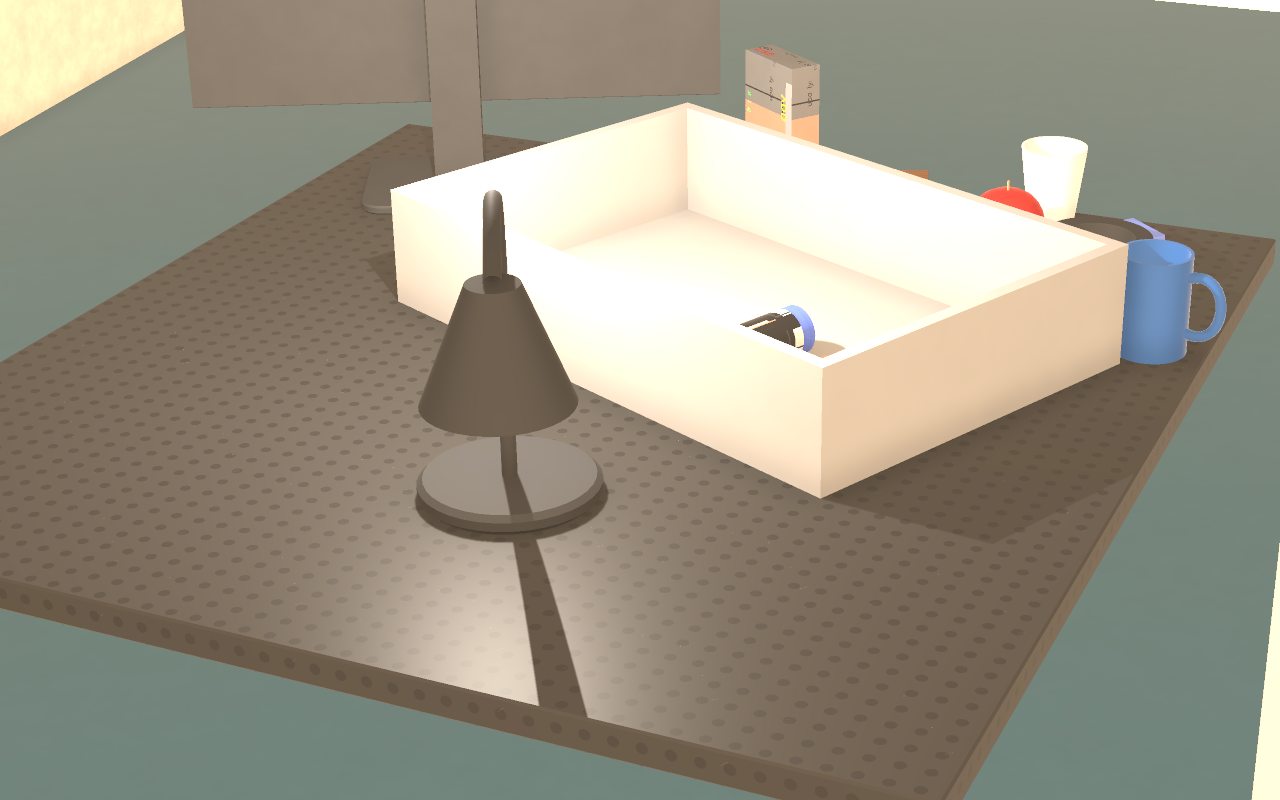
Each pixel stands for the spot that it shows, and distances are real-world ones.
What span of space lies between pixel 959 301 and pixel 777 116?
341mm

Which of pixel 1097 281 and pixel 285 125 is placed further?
pixel 285 125

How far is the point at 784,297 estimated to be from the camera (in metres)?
2.349

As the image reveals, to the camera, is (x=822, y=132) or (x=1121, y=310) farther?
(x=822, y=132)

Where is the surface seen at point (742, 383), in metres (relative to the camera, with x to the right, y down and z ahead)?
(0.087, -0.014, 1.990)

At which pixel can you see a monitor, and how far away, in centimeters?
(445, 61), 258.0 centimeters

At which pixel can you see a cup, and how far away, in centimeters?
(1054, 173), 248.4 centimeters

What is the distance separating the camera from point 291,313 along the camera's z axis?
2.344 meters

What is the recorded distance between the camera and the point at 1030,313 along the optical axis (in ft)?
6.806

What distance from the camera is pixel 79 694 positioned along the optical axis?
343.4 cm

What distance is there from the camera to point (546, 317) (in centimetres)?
217.9

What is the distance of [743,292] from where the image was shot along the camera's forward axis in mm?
2363

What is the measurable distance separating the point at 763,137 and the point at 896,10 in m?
4.361

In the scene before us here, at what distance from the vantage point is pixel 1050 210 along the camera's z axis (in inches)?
98.72

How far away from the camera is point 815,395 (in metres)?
1.922

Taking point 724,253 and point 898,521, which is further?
point 724,253

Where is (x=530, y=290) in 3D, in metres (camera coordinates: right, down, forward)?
(-0.103, -0.103, 2.186)

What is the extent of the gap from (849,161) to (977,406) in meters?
0.402

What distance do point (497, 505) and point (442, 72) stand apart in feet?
2.662
